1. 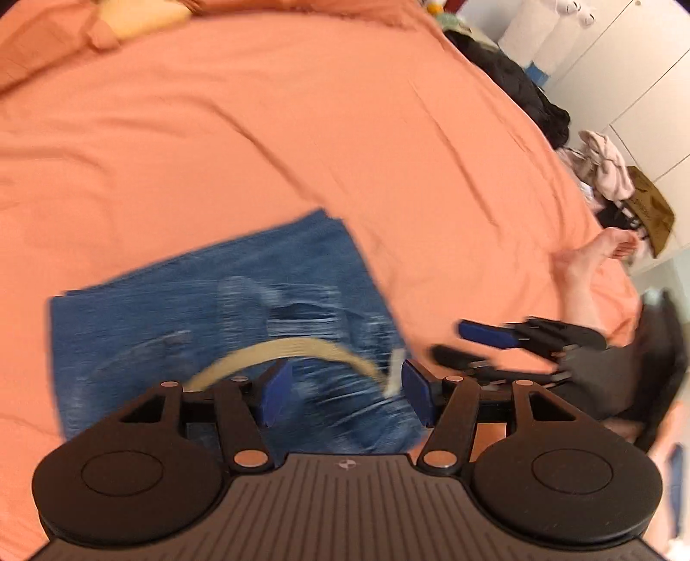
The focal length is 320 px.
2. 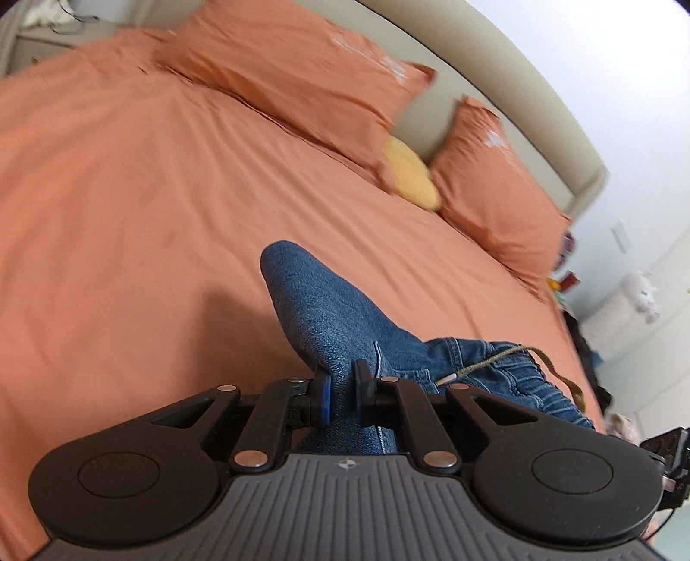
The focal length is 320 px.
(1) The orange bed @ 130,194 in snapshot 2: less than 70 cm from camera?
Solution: Yes
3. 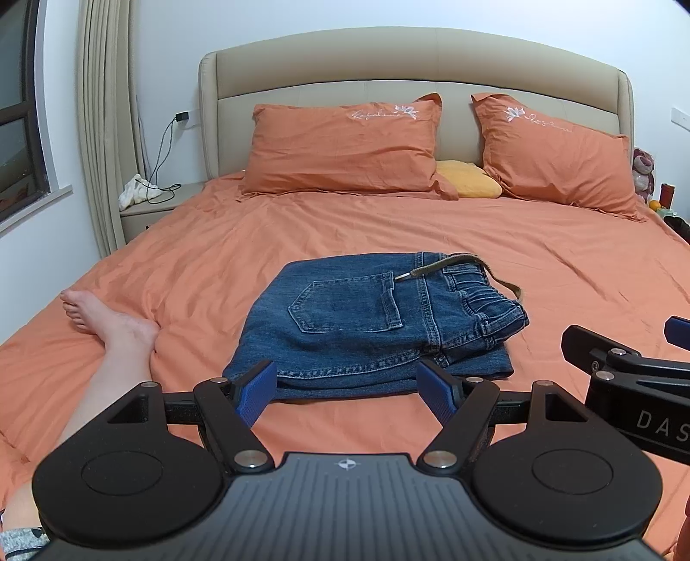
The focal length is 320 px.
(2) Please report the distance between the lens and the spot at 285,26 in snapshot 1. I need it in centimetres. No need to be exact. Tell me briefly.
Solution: About 52 cm from the camera.
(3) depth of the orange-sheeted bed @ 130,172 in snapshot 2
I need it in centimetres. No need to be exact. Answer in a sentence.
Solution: Its depth is about 34 cm.
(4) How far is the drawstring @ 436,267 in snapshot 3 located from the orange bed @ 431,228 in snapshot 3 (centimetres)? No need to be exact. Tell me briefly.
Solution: 28 cm
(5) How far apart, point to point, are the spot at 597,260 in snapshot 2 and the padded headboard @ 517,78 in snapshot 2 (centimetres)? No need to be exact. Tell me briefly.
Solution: About 149 cm apart.
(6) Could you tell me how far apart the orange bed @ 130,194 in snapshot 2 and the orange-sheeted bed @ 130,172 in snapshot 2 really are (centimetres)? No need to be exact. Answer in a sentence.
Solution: I get 5 cm.
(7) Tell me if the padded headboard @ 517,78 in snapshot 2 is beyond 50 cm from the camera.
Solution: Yes
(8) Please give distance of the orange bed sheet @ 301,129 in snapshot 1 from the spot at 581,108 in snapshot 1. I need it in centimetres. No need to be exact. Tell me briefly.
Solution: 197 cm or so.
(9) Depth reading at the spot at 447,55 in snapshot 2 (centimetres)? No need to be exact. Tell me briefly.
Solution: 83 cm from the camera.
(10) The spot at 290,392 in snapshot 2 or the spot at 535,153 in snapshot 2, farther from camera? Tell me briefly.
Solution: the spot at 535,153 in snapshot 2
